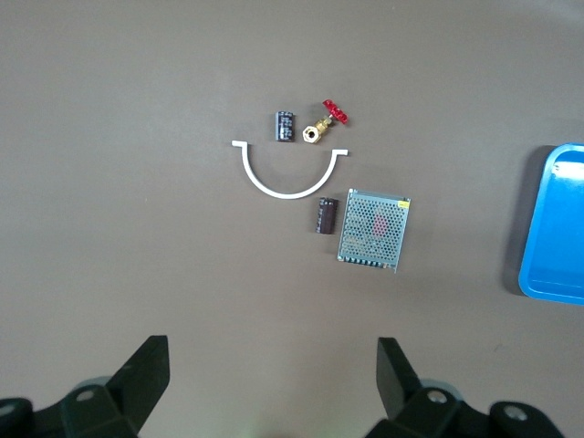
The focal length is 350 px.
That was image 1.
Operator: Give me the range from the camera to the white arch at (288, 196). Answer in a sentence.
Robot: The z-distance from the camera to the white arch at (288, 196) is 613 mm.
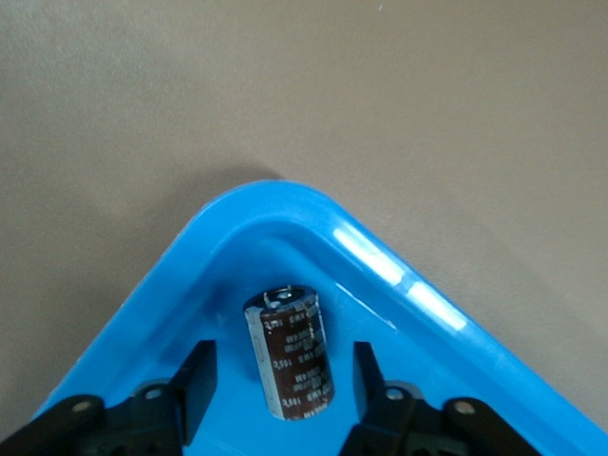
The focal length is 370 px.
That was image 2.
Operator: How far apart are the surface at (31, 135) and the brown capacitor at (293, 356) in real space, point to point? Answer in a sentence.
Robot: From the surface at (31, 135) to the brown capacitor at (293, 356) it is 128 mm.
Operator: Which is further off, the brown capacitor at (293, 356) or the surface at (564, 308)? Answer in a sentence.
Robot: Depth comparison of the brown capacitor at (293, 356) and the surface at (564, 308): the farther is the surface at (564, 308).
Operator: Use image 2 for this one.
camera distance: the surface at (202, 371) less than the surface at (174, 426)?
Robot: no
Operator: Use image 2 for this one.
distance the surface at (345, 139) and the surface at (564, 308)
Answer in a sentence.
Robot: The 3D distance between the surface at (345, 139) and the surface at (564, 308) comes to 146 mm.
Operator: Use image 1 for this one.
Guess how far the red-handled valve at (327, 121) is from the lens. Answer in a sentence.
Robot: The red-handled valve at (327, 121) is at a depth of 585 mm.
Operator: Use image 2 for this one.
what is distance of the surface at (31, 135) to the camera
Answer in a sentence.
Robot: The distance between the lens and the surface at (31, 135) is 138 mm.
